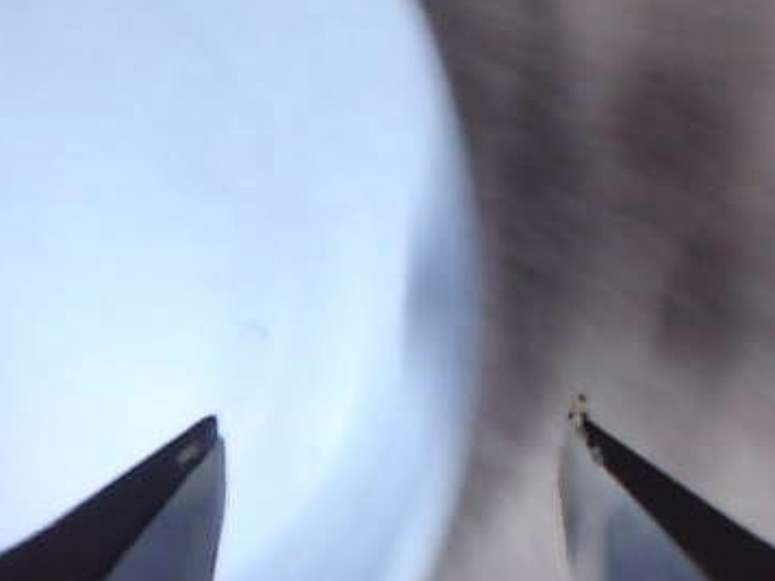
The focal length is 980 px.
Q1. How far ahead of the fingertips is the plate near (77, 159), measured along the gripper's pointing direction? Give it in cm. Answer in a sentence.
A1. Moving straight along its axis, the tool tip reaches the level of the plate near (77, 159) after 8.2 centimeters.

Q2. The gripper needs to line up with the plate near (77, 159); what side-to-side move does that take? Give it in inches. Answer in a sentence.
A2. For the fingers to line up with the plate near (77, 159), the hand should shift 2.5 inches to the left.

